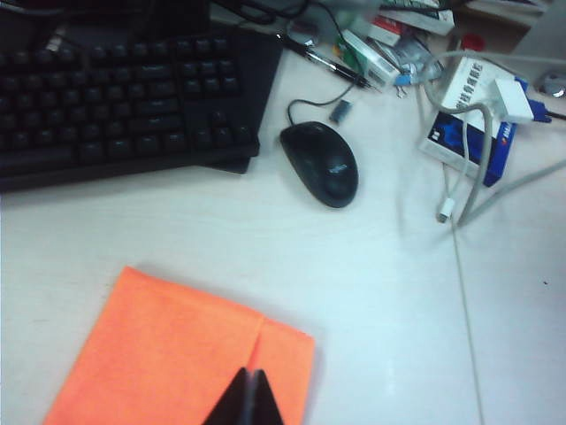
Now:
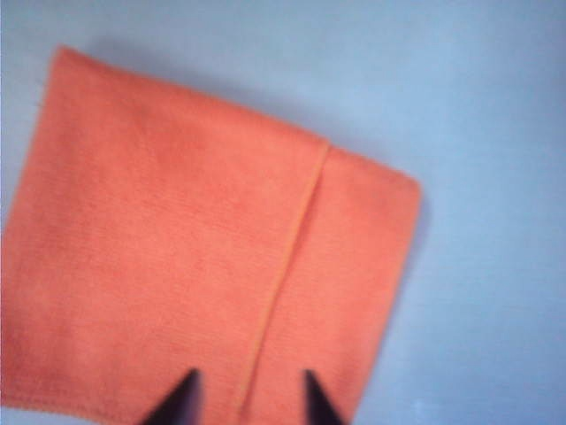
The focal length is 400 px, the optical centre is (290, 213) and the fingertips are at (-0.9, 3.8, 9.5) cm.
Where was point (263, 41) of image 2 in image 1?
[231, 263]
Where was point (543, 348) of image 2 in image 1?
out of view
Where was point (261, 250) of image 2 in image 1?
[223, 380]
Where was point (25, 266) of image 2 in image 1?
[83, 388]
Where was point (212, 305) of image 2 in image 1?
[191, 419]
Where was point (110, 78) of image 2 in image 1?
[151, 282]
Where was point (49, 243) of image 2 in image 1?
[100, 374]
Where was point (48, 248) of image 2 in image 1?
[99, 377]
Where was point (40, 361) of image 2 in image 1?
out of view
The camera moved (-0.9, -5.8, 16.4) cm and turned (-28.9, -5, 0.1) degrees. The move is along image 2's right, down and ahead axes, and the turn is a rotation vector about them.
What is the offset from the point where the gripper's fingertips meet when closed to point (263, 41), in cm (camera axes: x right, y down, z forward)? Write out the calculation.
In image 1: (231, 263)
Lens distortion: small, but there's too little parallax to triangulate reliably
Estimated depth: about 21.1 cm
Right of the camera = (x - centre x) * depth / focal length = (263 - 290) * 21.1 / 400 = -1.4 cm
Down from the camera = (y - centre y) * depth / focal length = (41 - 213) * 21.1 / 400 = -9.1 cm
From the fingertips = (right, down, depth) - fingertips = (-1.4, -9.1, 21.1) - (-0.9, 3.8, 9.5) = (-0.5, -12.9, 11.6) cm
Between the fingers? no
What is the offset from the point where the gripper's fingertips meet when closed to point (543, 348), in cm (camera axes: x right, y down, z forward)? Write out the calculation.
In image 1: out of view, so can't triangulate
Estimated depth: about 22.0 cm
Right of the camera = (x - centre x) * depth / focal length = (543 - 290) * 22.0 / 400 = 13.9 cm
Down from the camera = (y - centre y) * depth / focal length = (348 - 213) * 22.0 / 400 = 7.4 cm
From the fingertips = (right, down, depth) - fingertips = (13.9, 7.4, 22.0) - (-0.9, 3.8, 9.5) = (14.8, 3.6, 12.5) cm
Between the fingers? no
